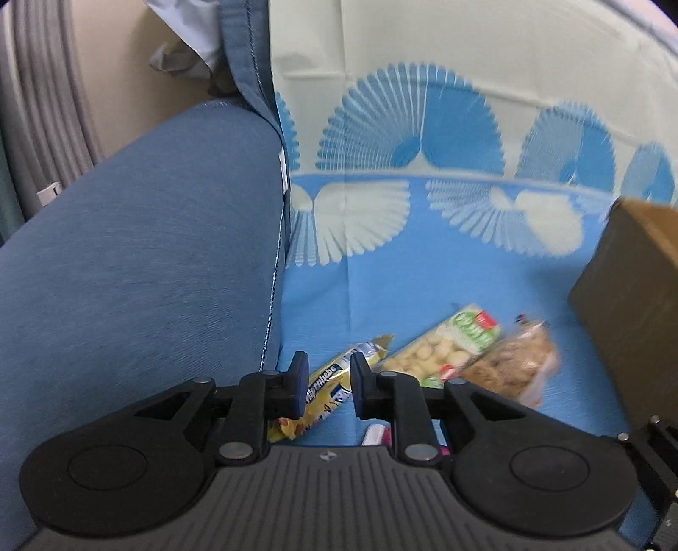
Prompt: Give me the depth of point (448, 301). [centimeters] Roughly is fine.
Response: approx. 29 centimeters

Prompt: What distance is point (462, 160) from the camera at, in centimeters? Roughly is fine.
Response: approx. 40 centimeters

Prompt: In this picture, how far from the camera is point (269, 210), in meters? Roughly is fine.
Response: approx. 0.28 meters

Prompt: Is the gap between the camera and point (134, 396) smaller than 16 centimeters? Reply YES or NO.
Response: YES

